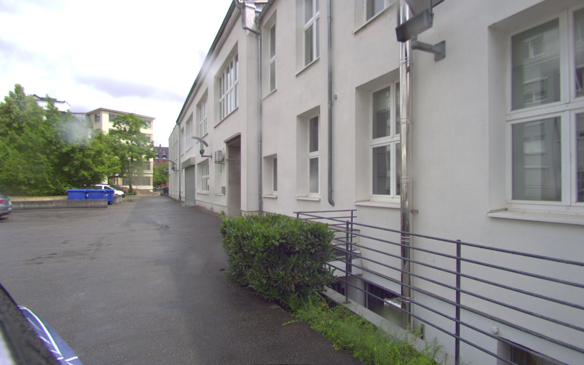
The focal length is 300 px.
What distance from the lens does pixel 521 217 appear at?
12.0ft

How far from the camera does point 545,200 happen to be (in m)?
3.74

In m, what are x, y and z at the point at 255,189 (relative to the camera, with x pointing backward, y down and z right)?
(-11.66, 0.29, -1.23)

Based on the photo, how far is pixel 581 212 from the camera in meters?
3.36

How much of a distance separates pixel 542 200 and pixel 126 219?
14.6 metres

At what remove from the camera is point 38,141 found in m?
26.3

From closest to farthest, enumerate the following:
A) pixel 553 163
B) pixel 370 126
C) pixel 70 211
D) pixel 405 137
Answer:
pixel 553 163
pixel 405 137
pixel 370 126
pixel 70 211

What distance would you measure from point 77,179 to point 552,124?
37.2 m

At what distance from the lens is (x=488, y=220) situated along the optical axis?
3.97 meters

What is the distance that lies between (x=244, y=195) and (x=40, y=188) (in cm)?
2411

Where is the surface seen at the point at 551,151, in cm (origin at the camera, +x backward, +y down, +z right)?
(-421, -40, 366)

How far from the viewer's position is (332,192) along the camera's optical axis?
7.21 metres

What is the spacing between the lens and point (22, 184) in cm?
2492

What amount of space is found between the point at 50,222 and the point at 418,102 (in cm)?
1487

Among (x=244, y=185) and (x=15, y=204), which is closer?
(x=244, y=185)

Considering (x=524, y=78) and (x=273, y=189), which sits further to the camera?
(x=273, y=189)

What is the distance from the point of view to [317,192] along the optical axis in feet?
28.5

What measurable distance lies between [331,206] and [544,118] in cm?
426

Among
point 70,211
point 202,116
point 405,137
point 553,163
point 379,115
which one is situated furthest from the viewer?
point 202,116

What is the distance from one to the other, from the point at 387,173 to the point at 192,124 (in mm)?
21768

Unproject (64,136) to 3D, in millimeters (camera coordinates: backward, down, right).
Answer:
(-27736, -4020, -20348)

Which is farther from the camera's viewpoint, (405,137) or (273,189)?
(273,189)

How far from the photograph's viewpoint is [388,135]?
6.11 metres
